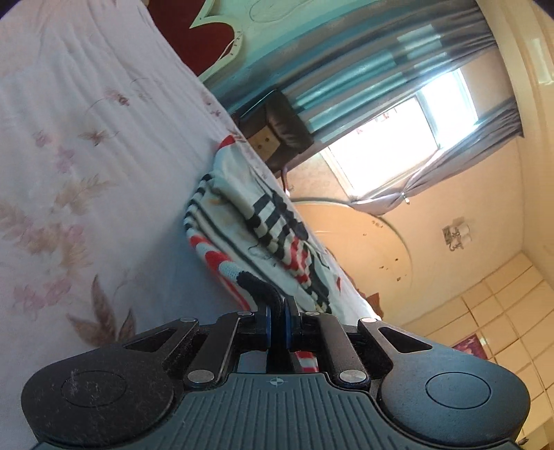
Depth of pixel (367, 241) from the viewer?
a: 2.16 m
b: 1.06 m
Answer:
a: 2.16 m
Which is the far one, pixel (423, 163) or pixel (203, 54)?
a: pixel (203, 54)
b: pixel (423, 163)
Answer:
b: pixel (423, 163)
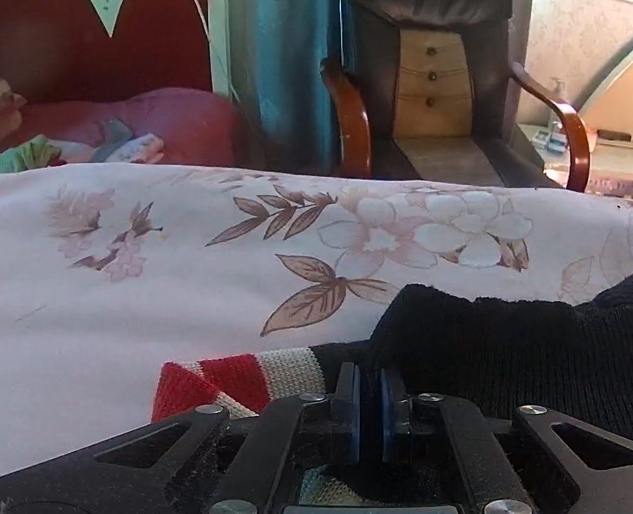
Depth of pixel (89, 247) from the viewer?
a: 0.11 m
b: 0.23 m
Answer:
b: 0.23 m
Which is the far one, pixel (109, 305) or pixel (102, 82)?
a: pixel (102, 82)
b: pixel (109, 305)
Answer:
a: pixel (102, 82)
